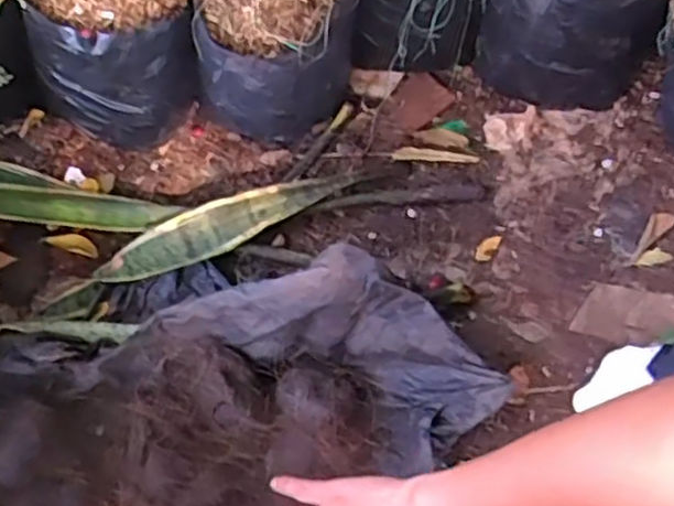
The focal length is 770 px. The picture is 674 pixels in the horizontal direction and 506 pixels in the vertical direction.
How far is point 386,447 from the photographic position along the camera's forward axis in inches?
24.12

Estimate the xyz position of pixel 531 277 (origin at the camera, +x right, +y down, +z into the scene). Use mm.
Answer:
(165, 20, 684)

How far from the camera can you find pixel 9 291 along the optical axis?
0.646 metres

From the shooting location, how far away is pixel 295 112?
68.7 centimetres

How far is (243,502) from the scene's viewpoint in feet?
1.884

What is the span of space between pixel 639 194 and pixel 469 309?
0.181 m

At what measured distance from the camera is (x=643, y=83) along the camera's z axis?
2.404 feet

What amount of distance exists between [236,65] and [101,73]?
11.4 cm

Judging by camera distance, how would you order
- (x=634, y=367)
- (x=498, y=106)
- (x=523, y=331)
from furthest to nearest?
(x=498, y=106)
(x=523, y=331)
(x=634, y=367)

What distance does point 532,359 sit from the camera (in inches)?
25.71

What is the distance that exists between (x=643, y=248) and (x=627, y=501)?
0.341 metres

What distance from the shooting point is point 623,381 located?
0.595 metres

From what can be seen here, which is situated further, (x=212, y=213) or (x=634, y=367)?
(x=212, y=213)

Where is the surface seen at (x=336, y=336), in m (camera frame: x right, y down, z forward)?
(-0.001, 0.065, 0.609)

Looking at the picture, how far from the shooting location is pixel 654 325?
2.123ft

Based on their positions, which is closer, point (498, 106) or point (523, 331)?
point (523, 331)

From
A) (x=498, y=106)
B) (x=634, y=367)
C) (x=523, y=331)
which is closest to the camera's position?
(x=634, y=367)

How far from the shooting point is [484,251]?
69.7cm

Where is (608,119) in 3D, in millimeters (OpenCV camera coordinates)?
(246, -123, 726)

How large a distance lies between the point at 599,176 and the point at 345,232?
0.230 meters

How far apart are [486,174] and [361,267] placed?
0.208 meters

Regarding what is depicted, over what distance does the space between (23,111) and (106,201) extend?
0.389ft
